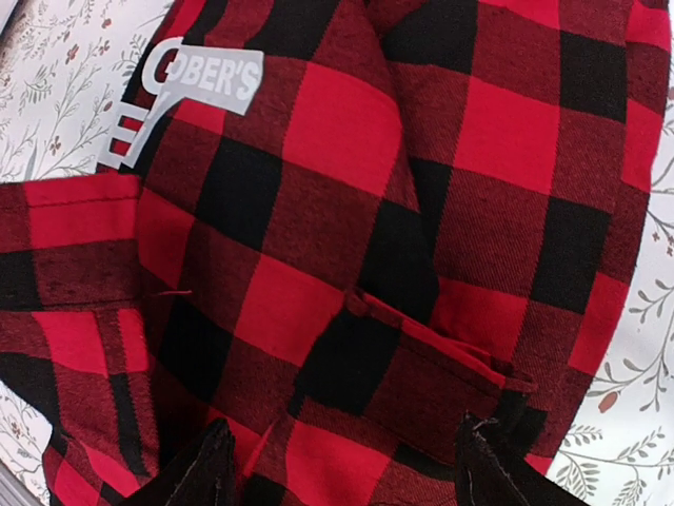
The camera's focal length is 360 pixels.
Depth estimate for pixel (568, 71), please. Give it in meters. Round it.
0.11 m.
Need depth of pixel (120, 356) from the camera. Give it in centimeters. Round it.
10 cm.
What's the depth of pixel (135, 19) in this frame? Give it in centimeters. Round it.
18 cm.
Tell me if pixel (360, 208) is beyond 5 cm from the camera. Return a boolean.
True
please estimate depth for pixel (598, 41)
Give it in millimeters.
108 mm.
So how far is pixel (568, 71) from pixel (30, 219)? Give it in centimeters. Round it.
20 cm.
